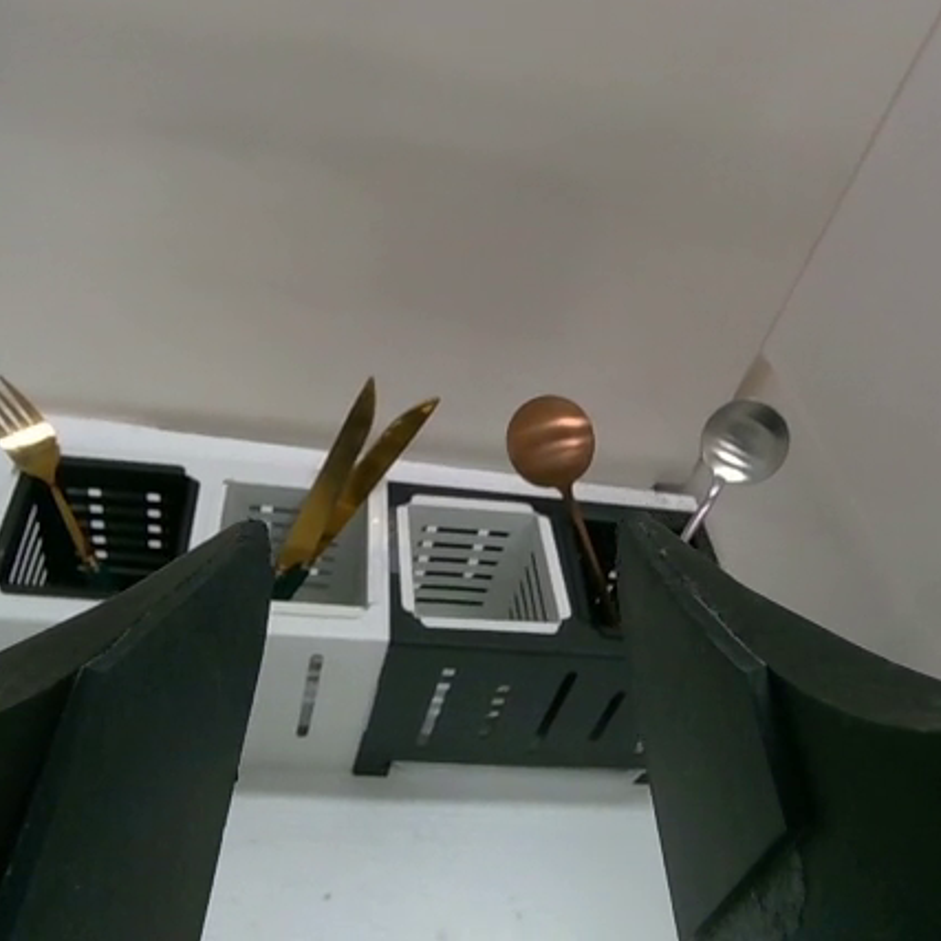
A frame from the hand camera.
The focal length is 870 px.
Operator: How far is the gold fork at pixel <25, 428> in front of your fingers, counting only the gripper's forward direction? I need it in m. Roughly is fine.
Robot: 0.19 meters or so.
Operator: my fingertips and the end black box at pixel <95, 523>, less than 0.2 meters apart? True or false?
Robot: False
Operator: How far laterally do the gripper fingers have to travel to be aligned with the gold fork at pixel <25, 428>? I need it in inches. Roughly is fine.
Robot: Close to 8 inches to the left.
